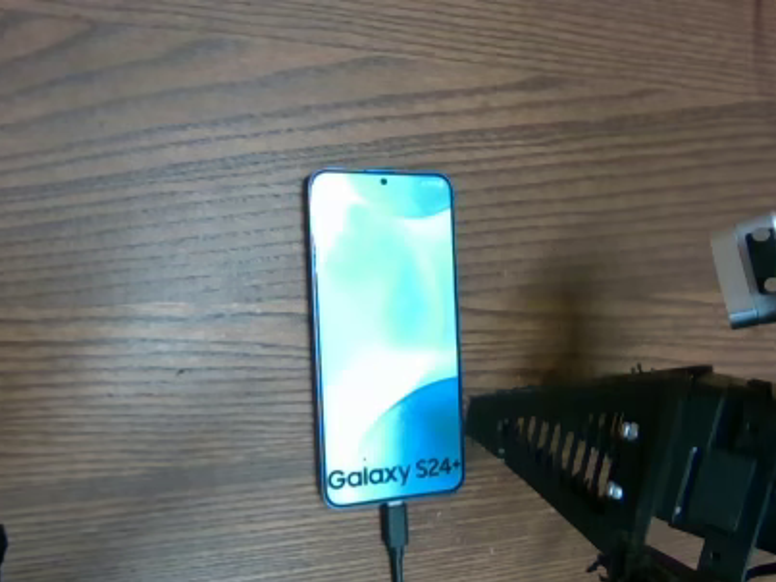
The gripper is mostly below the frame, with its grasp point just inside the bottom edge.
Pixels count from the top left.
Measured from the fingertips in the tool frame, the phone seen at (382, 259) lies 0.033 m to the right, 0.020 m down and 0.214 m forward.
